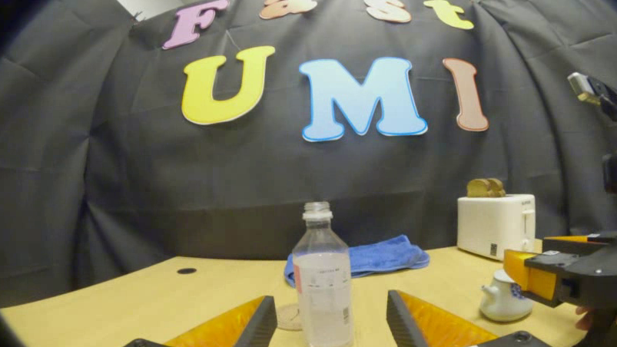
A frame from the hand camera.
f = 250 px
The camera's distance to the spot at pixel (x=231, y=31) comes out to 82.3 cm.
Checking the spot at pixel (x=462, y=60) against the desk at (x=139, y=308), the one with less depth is the desk at (x=139, y=308).
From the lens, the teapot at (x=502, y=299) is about 20.1 cm away.
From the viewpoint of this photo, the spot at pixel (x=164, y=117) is 79.2 cm away.
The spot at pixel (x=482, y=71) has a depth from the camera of 70.0 cm.
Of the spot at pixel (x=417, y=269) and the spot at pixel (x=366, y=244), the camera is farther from the spot at pixel (x=366, y=244).
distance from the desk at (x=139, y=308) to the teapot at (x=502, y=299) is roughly 61.1 cm
